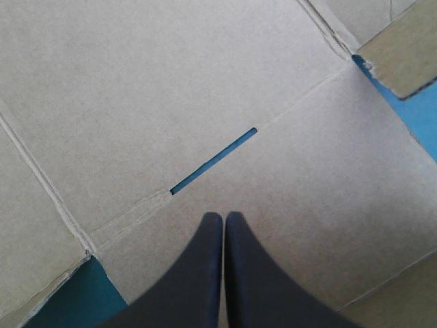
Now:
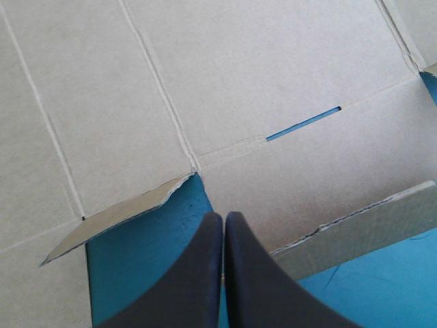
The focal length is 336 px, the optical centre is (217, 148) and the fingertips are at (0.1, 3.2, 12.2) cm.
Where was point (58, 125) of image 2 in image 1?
out of view
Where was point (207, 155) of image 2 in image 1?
[101, 229]
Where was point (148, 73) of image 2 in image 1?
[3, 136]
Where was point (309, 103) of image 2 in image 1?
[215, 131]
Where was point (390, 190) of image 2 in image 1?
[346, 230]
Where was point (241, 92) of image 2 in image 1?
[125, 135]
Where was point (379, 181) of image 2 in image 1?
[328, 220]
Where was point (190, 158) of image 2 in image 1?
[79, 238]
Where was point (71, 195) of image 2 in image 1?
out of view
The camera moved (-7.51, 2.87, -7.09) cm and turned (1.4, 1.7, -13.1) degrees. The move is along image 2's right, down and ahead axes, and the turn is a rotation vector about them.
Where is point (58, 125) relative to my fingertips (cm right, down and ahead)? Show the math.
Same point in image 1: out of view, so can't triangulate
Estimated depth: about 28.1 cm
Right of the camera = (x - centre x) * depth / focal length = (58 - 217) * 28.1 / 336 = -13.3 cm
Down from the camera = (y - centre y) * depth / focal length = (125 - 148) * 28.1 / 336 = -1.9 cm
From the fingertips = (right, down, depth) - fingertips = (-13.3, -1.9, 28.1) - (0.1, 3.2, 12.2) = (-13.4, -5.1, 15.9) cm
Would closing now pinch that exact spot? no
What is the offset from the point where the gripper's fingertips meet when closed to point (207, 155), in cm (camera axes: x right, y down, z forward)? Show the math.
Same point in image 1: (101, 229)
Lens distortion: small
With the camera's turn undone = (101, 229) rotated by (-1.4, -1.7, 13.1) degrees = (73, 209)
Shift in x = 73 - 207 = -134 px
Pixels from centre = 73 - 217 = -144 px
Depth = (focal length * move right - pixels from centre * move ahead) / shift = (336 * (-7.51) - (-144) * (-7.09)) / (-134) = (-2523.36 - 1020.96) / (-134) = -3544.32 / (-134) = 26.5 cm
Right of the camera = (x - centre x) * depth / focal length = (207 - 217) * 26.5 / 336 = -0.8 cm
Down from the camera = (y - centre y) * depth / focal length = (155 - 148) * 26.5 / 336 = 0.6 cm
From the fingertips = (right, down, depth) - fingertips = (-0.8, 0.6, 26.5) - (0.1, 3.2, 12.2) = (-0.9, -2.6, 14.3) cm
Would closing now pinch that exact spot? no
